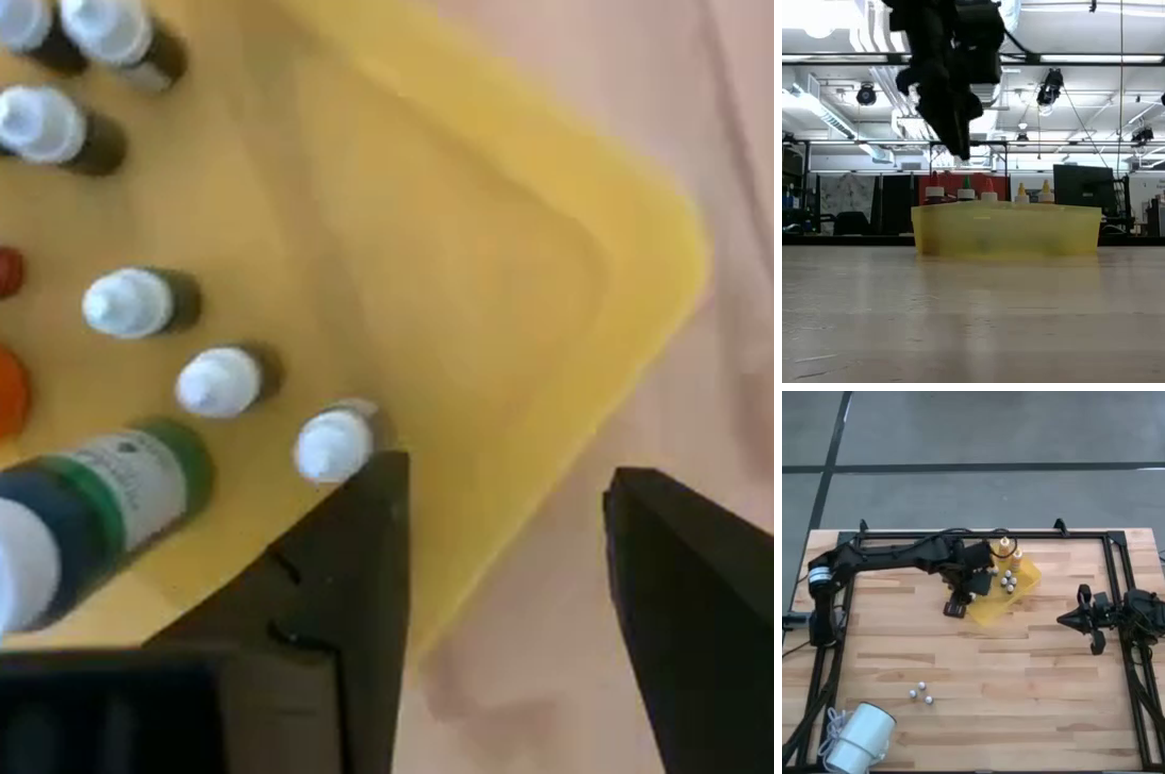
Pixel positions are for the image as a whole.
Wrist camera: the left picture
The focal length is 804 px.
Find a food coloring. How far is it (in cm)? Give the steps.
Position in the image: (142, 300)
Edges: (142, 268), (142, 337)
Size in the image = 337 - 268 = 69 px
Physical size ≈ 1.8 cm
Distance = focal length × physical size / size in the image = 804 × 1.8 / 69 = 21.0 cm
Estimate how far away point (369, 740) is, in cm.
7.6
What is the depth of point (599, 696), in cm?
24.0
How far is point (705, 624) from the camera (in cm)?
7.5
